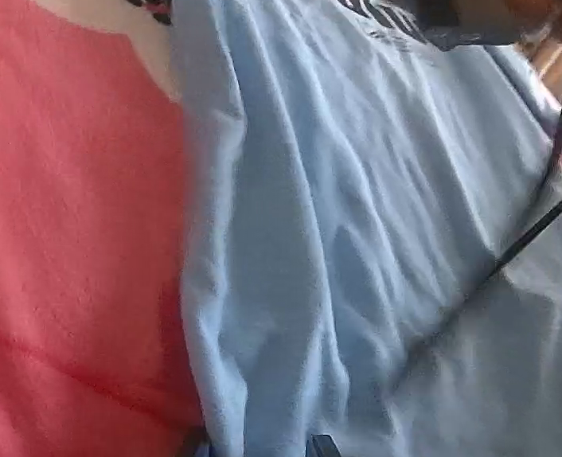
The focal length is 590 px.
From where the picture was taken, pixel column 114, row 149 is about 8.0 in away.
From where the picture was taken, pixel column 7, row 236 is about 6.1 in away.
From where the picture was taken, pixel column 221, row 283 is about 7.2 in away.
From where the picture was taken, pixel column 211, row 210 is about 8.0 in away.
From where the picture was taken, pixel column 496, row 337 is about 9.5 in away.
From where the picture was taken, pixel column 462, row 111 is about 15.3 in away.
